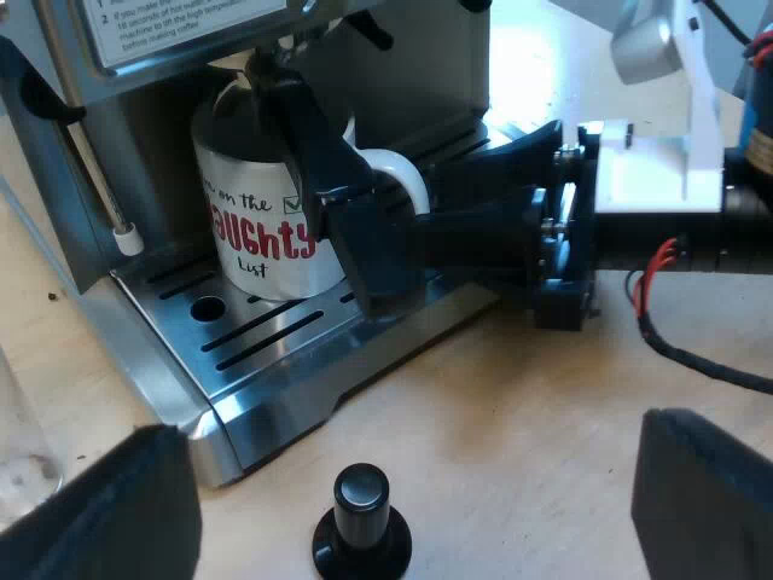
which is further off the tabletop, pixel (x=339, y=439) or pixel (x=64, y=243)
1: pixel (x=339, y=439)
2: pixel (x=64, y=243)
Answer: 2
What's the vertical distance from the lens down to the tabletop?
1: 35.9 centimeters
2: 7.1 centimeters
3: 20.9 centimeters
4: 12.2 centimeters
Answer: 1
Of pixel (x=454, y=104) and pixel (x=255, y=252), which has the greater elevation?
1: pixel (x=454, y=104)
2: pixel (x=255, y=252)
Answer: 2
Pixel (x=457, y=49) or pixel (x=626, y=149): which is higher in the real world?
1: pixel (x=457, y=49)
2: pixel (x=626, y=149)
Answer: 2
